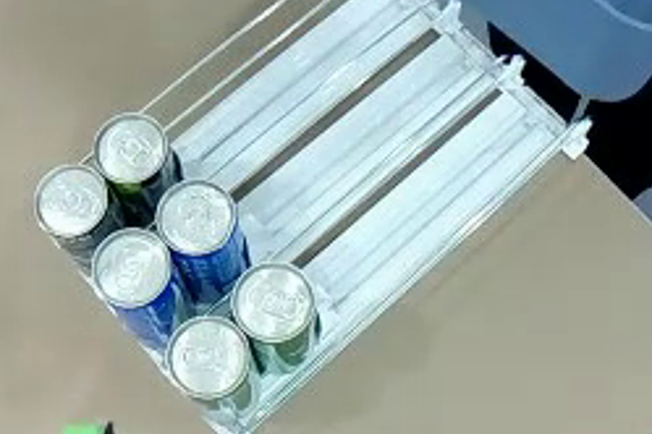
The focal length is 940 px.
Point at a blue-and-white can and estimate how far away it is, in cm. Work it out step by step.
Position in the image: (197, 226)
Opposite edges: (170, 255), (237, 225)
Apparent span = √((237 - 170)² + (255 - 225)²) = 73 px
Real span ≈ 4.7 cm
Depth = focal length · real span / apparent span = 940 · 4.7 / 73 = 60.5 cm
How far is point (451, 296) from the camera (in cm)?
73.0
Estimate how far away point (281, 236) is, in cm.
73.6
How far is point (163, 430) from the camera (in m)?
0.688
